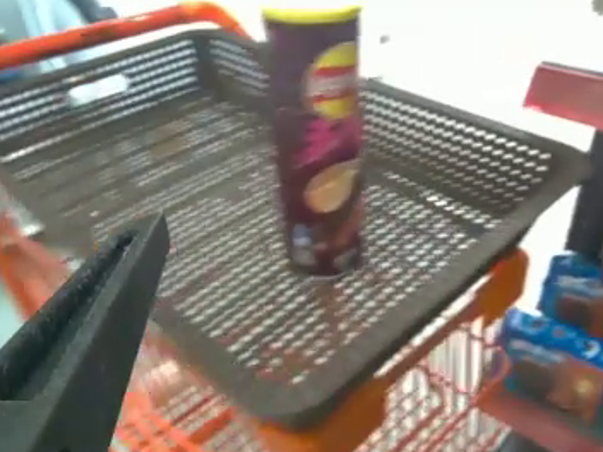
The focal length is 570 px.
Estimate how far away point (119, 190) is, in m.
0.55
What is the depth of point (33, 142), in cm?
56.3
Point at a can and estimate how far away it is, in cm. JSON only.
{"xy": [312, 33], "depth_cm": 31.4}
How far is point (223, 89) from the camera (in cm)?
64.9
